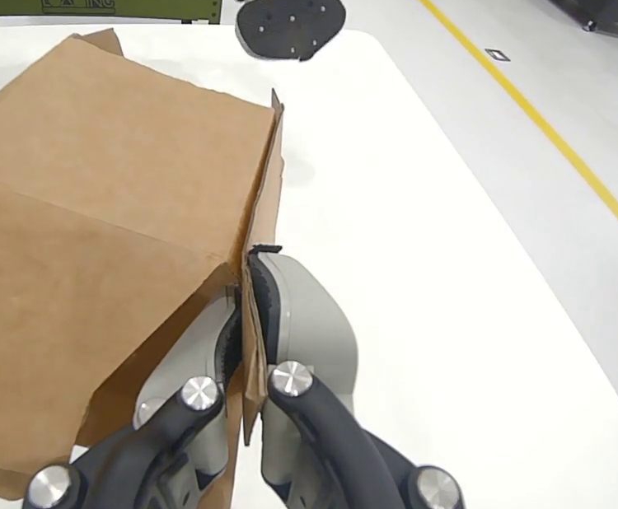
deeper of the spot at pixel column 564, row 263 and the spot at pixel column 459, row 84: The spot at pixel column 459, row 84.
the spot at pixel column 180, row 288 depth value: 9.6 centimetres.
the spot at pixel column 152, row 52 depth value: 49.0 centimetres.
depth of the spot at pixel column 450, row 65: 213.9 centimetres.
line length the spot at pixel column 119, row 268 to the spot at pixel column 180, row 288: 1.6 centimetres.
